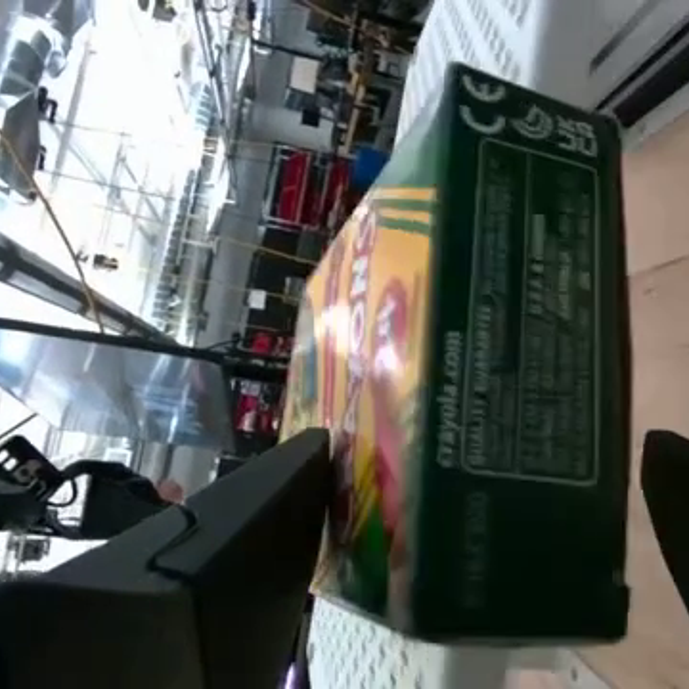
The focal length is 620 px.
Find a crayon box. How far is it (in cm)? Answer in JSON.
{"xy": [475, 364], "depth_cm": 8.0}
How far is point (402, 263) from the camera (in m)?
0.091
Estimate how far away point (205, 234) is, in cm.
431.5
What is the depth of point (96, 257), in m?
3.943
